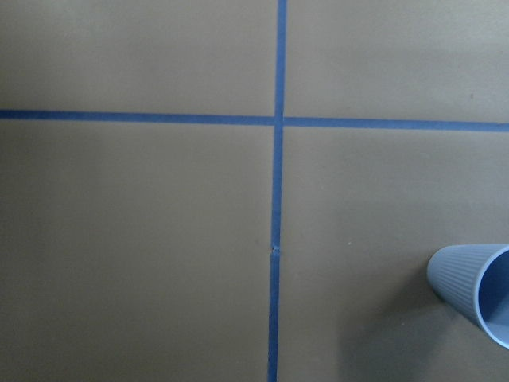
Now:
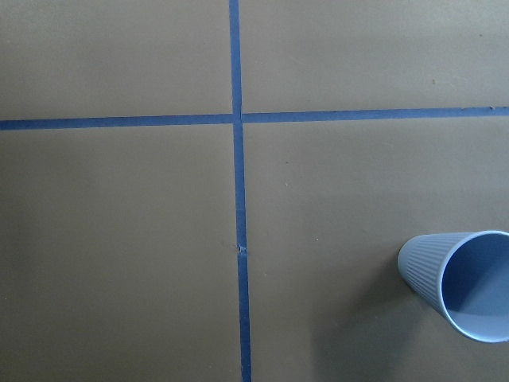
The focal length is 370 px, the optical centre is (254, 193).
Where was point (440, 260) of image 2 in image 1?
[476, 269]
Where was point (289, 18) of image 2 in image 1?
[334, 27]
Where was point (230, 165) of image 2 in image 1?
[268, 166]
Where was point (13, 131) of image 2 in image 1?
[63, 121]
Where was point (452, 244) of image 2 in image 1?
[489, 254]
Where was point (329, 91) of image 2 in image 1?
[369, 100]
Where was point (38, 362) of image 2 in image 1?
[72, 346]
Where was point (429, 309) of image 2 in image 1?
[457, 318]
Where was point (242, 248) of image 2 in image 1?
[275, 248]
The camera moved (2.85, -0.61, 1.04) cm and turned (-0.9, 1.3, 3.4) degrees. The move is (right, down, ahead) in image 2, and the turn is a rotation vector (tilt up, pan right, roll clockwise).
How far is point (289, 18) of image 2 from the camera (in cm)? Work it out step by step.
In image 1: (334, 27)
Lens distortion: small
Without the rotation = (334, 27) rotated by (0.9, -1.3, -3.4) degrees = (316, 16)
Shift in x = 316 − 289 = 27 px
Pixels from centre = 316 − 254 = 62 px
Depth = (focal length × move right − pixels from centre × move ahead) / shift = (370 × 2.85 − 62 × 1.04) / 27 = (1054.5 − 64.48) / 27 = 990.02 / 27 = 36.7 cm
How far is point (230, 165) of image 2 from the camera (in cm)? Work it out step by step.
In image 1: (268, 166)
Lens distortion: small
Without the rotation = (268, 166) rotated by (0.9, -1.3, -3.4) degrees = (258, 160)
Shift in x = 258 − 230 = 28 px
Pixels from centre = 258 − 254 = 4 px
Depth = (focal length × move right − pixels from centre × move ahead) / shift = (370 × 2.85 − 4 × 1.04) / 28 = (1054.5 − 4.16) / 28 = 1050.34 / 28 = 37.5 cm
